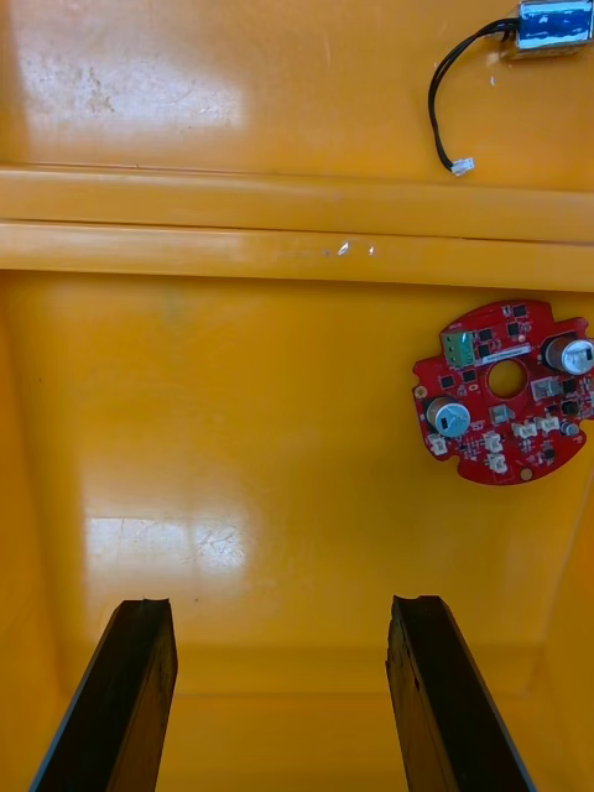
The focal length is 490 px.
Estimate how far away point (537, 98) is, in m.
0.201
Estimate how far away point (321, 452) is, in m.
0.251
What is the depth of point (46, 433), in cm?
24.5
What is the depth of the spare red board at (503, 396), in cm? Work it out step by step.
Physical size ≈ 9.0 cm
Edge pixels: (503, 302), (503, 484)
Size in pixels = 484 − 302 = 182 px
Depth = focal length × physical size / size in pixels = 490 × 9.0 / 182 = 24.2 cm
